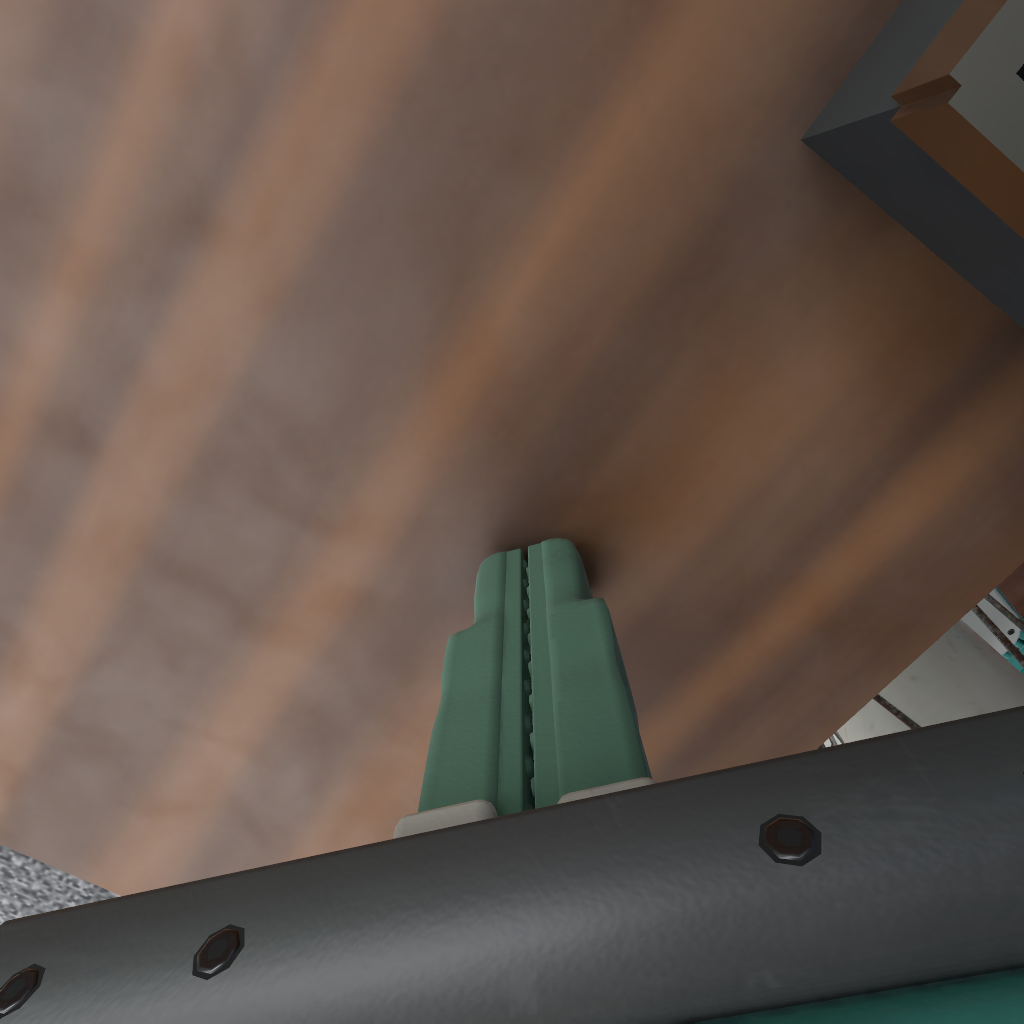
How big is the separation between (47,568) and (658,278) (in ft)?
0.500

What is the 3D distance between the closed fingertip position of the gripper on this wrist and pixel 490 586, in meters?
0.021

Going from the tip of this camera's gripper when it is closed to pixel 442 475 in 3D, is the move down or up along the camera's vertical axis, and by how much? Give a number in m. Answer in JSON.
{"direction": "up", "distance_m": 0.024}

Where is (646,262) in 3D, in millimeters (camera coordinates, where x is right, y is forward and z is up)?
(26, 127, 48)

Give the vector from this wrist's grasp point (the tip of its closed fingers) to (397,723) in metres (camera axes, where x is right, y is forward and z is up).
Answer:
(-0.035, 0.020, -0.039)

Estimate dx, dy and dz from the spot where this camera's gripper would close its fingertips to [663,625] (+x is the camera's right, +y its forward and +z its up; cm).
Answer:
(3.1, 0.7, -1.1)

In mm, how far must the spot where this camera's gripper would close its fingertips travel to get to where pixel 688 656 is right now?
43

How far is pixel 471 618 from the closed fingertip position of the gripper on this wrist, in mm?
19

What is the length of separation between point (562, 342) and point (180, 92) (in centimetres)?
8.2

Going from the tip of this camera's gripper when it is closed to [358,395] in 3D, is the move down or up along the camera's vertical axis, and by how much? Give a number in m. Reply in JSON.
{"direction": "up", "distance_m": 0.041}

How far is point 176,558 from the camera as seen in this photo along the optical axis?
6.09 inches

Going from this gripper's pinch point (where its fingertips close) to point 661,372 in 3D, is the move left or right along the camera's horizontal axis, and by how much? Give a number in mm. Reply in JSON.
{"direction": "right", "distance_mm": 25}

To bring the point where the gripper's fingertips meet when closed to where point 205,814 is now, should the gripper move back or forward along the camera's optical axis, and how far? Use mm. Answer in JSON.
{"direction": "forward", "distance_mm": 34}

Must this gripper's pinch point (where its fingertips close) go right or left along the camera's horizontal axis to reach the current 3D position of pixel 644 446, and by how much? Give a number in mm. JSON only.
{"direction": "right", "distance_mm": 23}

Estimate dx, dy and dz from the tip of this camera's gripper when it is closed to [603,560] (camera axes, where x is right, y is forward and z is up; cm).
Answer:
(1.5, 0.1, 0.5)

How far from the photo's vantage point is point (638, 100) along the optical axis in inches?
4.60

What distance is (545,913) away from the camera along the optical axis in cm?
5.3

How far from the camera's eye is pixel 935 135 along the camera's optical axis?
8.3 centimetres

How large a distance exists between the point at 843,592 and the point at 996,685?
53.9cm

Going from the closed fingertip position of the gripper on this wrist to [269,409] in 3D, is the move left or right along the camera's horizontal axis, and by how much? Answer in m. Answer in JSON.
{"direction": "left", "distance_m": 0.057}
